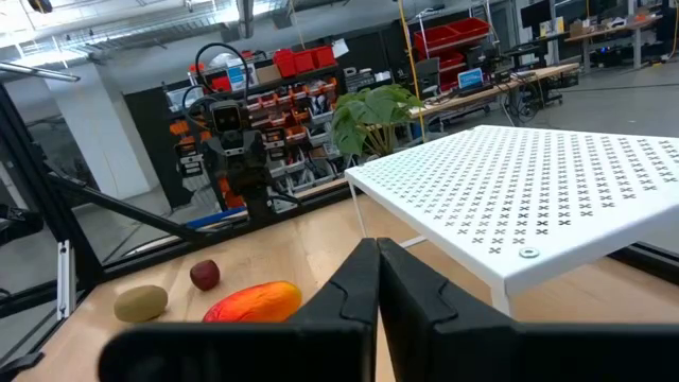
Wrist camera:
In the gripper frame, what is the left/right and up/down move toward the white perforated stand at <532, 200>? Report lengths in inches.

right: 4.8 inches and down: 1.2 inches

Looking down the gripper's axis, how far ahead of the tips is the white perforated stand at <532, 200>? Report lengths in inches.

approx. 4.8 inches

